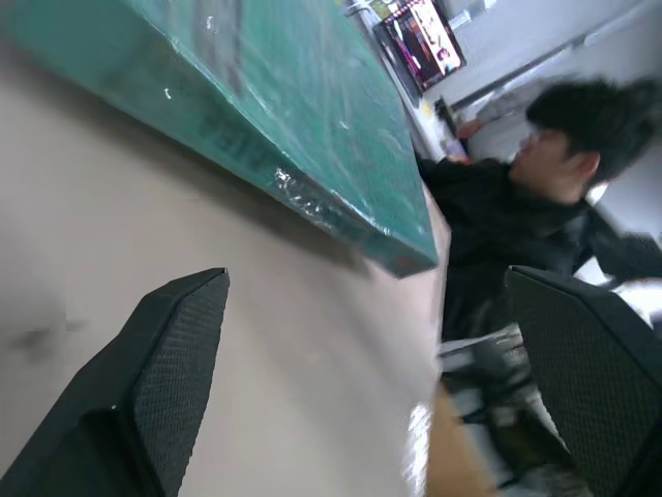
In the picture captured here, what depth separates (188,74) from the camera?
11.8 centimetres

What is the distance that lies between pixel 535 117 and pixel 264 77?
0.847 m

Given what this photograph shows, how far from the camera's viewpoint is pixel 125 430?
0.055 m

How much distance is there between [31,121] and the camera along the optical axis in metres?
0.114

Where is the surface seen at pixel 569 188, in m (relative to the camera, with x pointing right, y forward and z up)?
(0.492, 0.839, 0.127)

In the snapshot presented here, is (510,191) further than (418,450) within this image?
Yes

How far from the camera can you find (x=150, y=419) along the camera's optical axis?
5.9 centimetres

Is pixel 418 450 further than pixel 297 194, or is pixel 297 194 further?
pixel 418 450

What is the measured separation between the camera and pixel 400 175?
10.52 inches

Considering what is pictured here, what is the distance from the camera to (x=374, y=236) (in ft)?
0.705

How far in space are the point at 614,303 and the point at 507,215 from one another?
861 mm

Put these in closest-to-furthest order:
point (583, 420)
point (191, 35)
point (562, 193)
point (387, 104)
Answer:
point (583, 420) < point (191, 35) < point (387, 104) < point (562, 193)

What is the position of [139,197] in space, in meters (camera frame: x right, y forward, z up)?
(-0.064, 0.136, 0.018)

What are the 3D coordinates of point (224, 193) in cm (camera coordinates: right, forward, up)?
(-4.6, 17.9, 2.5)

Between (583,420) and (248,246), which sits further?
(248,246)

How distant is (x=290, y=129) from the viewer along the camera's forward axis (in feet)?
0.534

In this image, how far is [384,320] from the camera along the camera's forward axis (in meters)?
0.265

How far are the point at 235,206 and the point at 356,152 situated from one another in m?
0.073

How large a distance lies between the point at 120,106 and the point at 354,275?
0.166 m

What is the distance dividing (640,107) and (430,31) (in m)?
0.678

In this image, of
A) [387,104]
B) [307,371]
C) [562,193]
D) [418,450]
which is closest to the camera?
[307,371]

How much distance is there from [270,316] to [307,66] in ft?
0.403

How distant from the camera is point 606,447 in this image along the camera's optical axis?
0.212 feet
